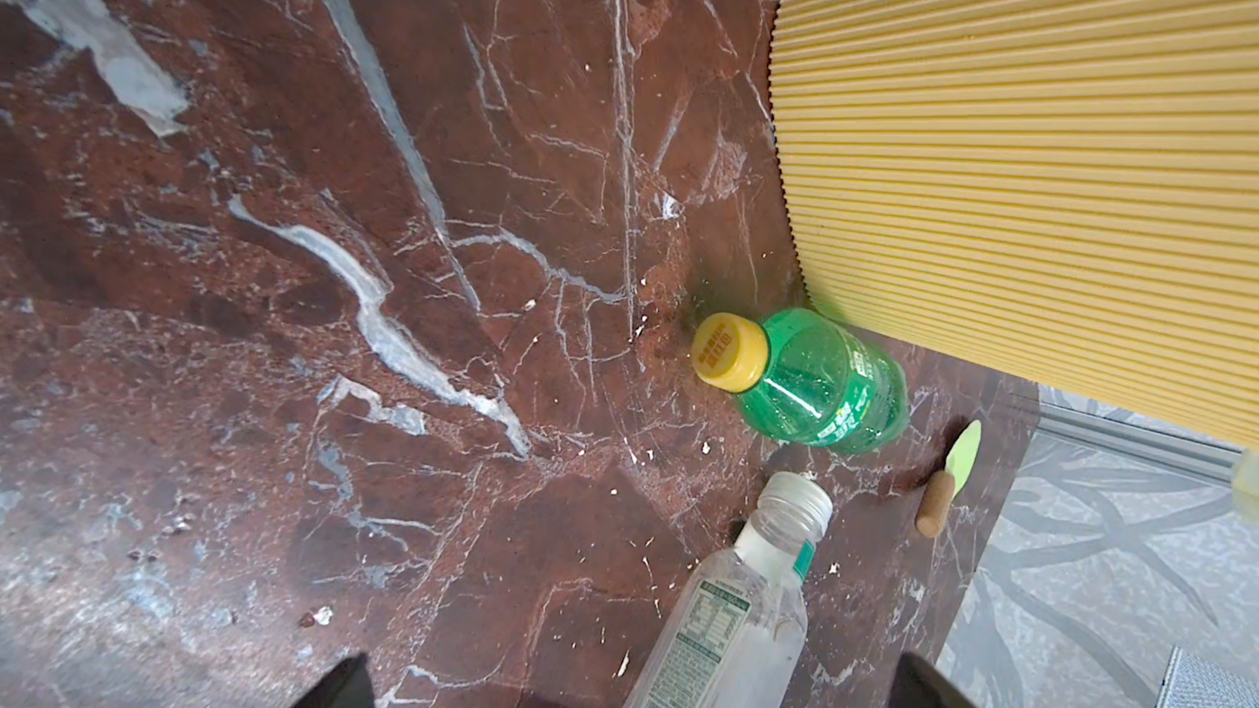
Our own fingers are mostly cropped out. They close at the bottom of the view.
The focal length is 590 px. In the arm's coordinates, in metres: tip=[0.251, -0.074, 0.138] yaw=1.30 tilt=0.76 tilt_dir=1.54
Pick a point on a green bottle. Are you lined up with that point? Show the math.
Green bottle: pixel (821, 387)
Going straight down, the gripper lands at: (340, 431)
Error right in the image ≈ 0.186 m
Error up in the image ≈ -0.016 m (measured in the arm's xy plane; from this camera angle, the point appears above the landing spot)
Image right, in the arm's axes = (cos(yaw), sin(yaw)) = (cos(1.30), sin(1.30)) = (0.267, 0.964)
Image up, in the arm's axes = (-sin(yaw), cos(yaw)) = (-0.964, 0.267)
Move = error right × image right + error up × image up = 0.186 × (0.267, 0.964) + (-0.016) × (-0.964, 0.267) = (0.065, 0.175) m
Target = tip + move = (0.251, -0.074) + (0.065, 0.175) = (0.316, 0.101) m
Distance to move = √(0.065² + 0.175²) = 0.187 m
Lined up (within 0.02 m)? 0.187 ≥ 0.02, so no
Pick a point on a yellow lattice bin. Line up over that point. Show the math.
Yellow lattice bin: pixel (1124, 52)
Going straight down, the gripper lands at: (340, 431)
Error right in the image ≈ 0.199 m
Error up in the image ≈ 0.106 m
Image right, in the arm's axes = (cos(yaw), sin(yaw)) = (cos(1.30), sin(1.30)) = (0.267, 0.964)
Image up, in the arm's axes = (-sin(yaw), cos(yaw)) = (-0.964, 0.267)
Move = error right × image right + error up × image up = 0.199 × (0.267, 0.964) + 0.106 × (-0.964, 0.267) = (-0.049, 0.220) m
Target = tip + move = (0.251, -0.074) + (-0.049, 0.220) = (0.202, 0.146) m
Distance to move = √((-0.049)² + 0.220²) = 0.225 m
Lined up before moving (within 0.02 m)? 0.225 ≥ 0.02, so no
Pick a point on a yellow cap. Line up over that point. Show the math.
Yellow cap: pixel (728, 347)
Going straight down, the gripper lands at: (340, 431)
Error right in the image ≈ 0.142 m
Error up in the image ≈ 0.006 m
Image right, in the arm's axes = (cos(yaw), sin(yaw)) = (cos(1.30), sin(1.30)) = (0.267, 0.964)
Image up, in the arm's axes = (-sin(yaw), cos(yaw)) = (-0.964, 0.267)
Move = error right × image right + error up × image up = 0.142 × (0.267, 0.964) + 0.006 × (-0.964, 0.267) = (0.032, 0.138) m
Target = tip + move = (0.251, -0.074) + (0.032, 0.138) = (0.283, 0.064) m
Distance to move = √(0.032² + 0.138²) = 0.142 m
Lined up before moving (within 0.02 m)? 0.142 ≥ 0.02, so no
